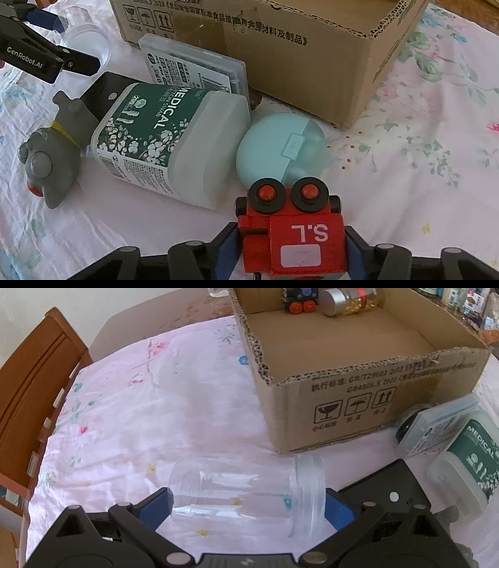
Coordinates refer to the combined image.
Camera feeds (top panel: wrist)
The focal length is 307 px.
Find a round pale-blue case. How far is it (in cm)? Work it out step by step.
Location: (281, 150)
Edge pixels: (237, 151), (326, 146)
Apparent size = sqrt((326 - 237)^2 + (151 - 146)^2) = 89 px
Physical size ≈ 5.2 cm
Depth = focal length * physical size / apparent size = 307 * 5.2 / 89 = 17.9 cm
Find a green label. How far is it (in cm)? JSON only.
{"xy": [170, 142], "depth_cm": 14.8}
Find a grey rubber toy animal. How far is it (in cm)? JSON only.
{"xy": [51, 163], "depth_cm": 15.3}
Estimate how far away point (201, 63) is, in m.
0.172
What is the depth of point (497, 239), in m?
0.163
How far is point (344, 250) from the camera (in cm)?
12.1
